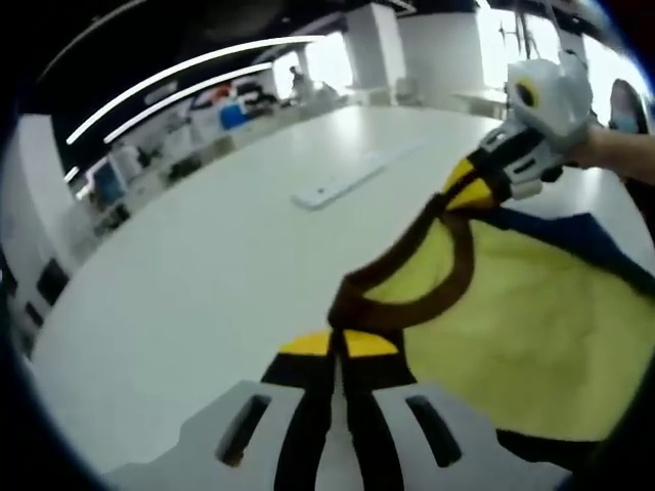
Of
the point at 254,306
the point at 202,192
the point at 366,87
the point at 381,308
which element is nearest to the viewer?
the point at 381,308

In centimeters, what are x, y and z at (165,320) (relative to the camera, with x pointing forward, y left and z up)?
(15.9, 17.2, -7.9)

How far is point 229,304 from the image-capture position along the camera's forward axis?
0.17 meters

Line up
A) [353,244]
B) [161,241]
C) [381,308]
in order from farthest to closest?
1. [161,241]
2. [353,244]
3. [381,308]

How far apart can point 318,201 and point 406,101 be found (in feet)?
12.25

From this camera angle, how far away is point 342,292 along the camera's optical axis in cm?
13.8

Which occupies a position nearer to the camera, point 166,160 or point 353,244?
point 353,244

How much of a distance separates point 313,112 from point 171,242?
2158mm

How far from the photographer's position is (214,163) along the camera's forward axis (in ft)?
1.97

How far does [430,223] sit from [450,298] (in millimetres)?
79

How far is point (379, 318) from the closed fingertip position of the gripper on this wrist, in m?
0.03

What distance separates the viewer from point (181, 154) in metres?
1.46

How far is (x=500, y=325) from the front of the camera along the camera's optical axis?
0.10 m

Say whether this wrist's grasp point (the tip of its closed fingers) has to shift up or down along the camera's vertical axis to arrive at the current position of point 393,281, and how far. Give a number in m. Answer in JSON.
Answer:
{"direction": "up", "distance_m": 0.021}

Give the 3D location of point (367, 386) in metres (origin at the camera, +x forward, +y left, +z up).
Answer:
(0.064, -0.011, -0.050)

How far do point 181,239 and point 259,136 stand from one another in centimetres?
191.3

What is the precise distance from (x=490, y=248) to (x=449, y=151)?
0.831ft

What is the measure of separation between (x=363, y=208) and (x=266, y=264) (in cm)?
11.8

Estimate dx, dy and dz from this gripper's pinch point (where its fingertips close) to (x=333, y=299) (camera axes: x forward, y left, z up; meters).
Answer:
(0.030, 0.000, 0.009)

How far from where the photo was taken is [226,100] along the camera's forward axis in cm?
401.3

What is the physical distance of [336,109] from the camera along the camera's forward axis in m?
1.83

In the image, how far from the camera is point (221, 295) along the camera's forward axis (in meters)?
0.17

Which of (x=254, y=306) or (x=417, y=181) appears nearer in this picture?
(x=254, y=306)

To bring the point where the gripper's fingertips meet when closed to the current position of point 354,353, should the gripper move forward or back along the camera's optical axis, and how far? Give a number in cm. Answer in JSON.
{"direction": "back", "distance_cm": 3.8}

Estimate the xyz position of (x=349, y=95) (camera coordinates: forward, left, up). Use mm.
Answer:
(2186, -156, 1738)

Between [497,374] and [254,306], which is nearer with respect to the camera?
[497,374]

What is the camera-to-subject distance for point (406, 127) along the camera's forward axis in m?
0.48
